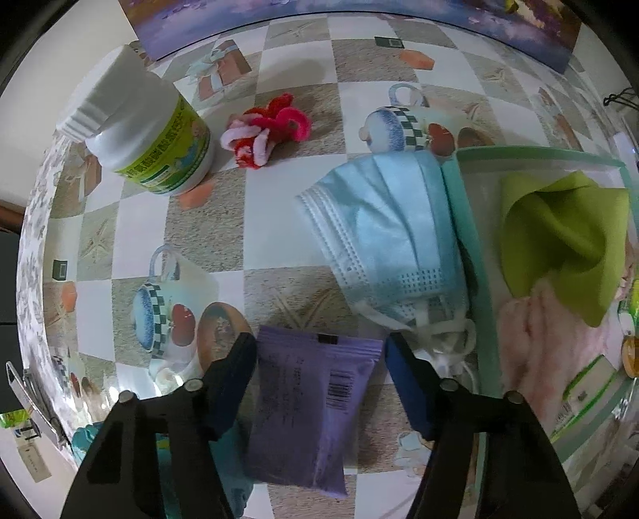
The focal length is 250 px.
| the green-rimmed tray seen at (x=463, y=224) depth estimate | 99 mm |
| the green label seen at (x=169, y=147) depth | 98 mm |
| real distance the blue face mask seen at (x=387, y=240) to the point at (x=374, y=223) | 10 mm |
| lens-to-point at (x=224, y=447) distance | 98 mm |
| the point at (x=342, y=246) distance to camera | 113 mm |
